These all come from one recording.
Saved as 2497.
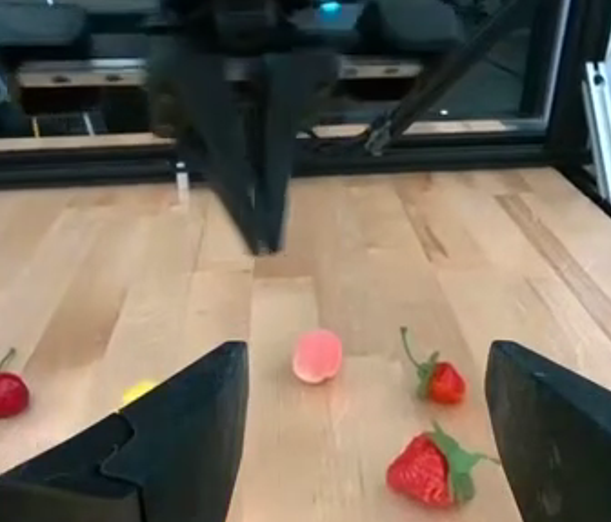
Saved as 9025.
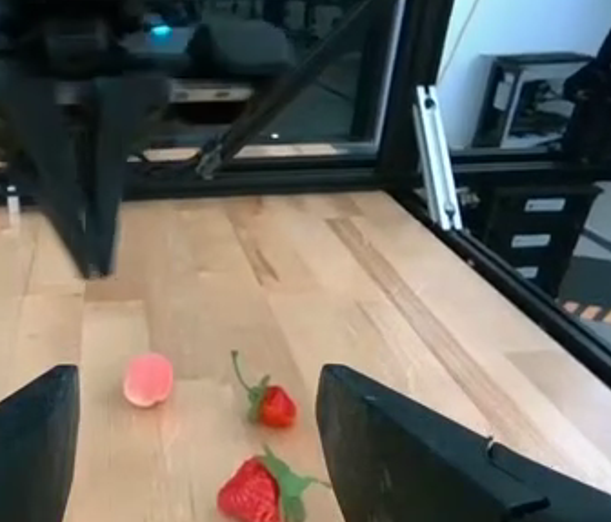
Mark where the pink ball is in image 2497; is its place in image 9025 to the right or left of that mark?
Left.
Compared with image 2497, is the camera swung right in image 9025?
Yes.
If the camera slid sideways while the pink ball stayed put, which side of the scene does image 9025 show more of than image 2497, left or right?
Right.
